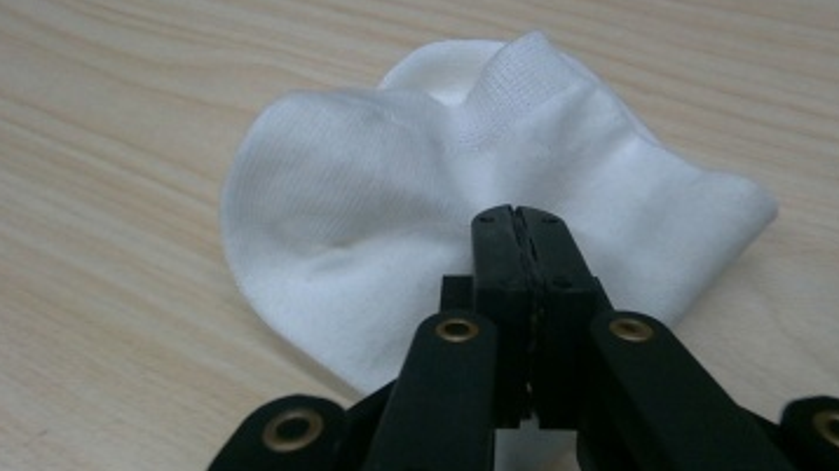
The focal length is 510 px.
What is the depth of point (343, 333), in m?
0.093
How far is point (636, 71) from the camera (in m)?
0.144
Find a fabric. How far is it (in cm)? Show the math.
Position in the image: (490, 125)
Edge pixels: (229, 256), (675, 155)
Size in pixels = sqrt((675 - 229)^2 + (256 - 155)^2) = 457 px
Actual size ≈ 9.0 cm
Distance from the camera = focal length * actual size / size in pixels = 510 * 9.0 / 457 = 10.0 cm
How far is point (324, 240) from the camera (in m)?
0.099
